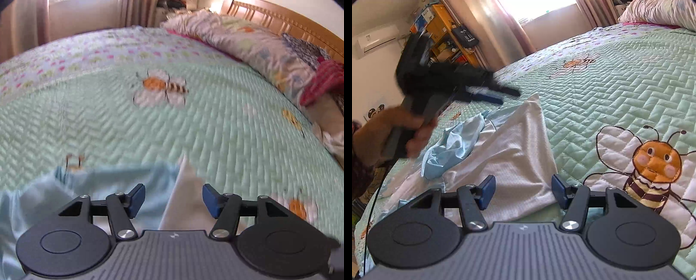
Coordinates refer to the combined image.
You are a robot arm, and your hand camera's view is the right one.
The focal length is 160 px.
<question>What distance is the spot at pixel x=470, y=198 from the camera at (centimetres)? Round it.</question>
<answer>8 centimetres.</answer>
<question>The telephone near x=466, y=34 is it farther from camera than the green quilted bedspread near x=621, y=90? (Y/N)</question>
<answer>Y</answer>
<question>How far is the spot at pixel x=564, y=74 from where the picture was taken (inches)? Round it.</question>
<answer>15 inches, roughly.</answer>
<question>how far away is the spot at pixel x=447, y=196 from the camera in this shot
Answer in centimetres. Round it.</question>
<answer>It's about 8 centimetres away.</answer>
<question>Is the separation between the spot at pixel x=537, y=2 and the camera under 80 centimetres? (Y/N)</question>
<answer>N</answer>
